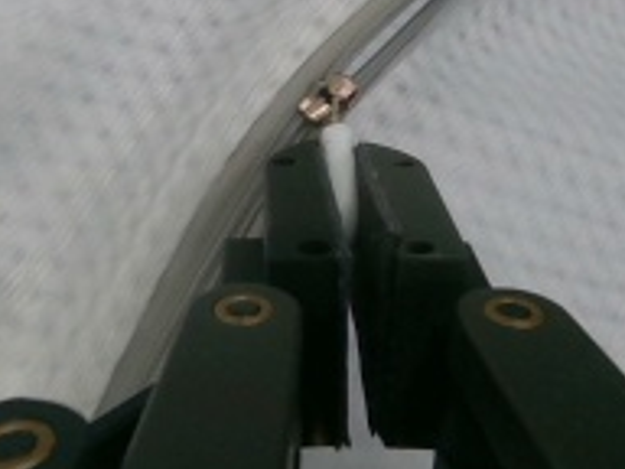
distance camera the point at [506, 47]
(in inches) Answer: About 7.1 inches
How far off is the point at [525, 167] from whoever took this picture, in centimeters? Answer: About 17.0 centimeters
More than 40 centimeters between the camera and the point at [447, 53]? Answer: No
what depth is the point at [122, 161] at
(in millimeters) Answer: About 141 millimeters
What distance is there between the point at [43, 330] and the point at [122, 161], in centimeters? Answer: About 3.7 centimeters
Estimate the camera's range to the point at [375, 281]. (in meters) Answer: About 0.090 meters
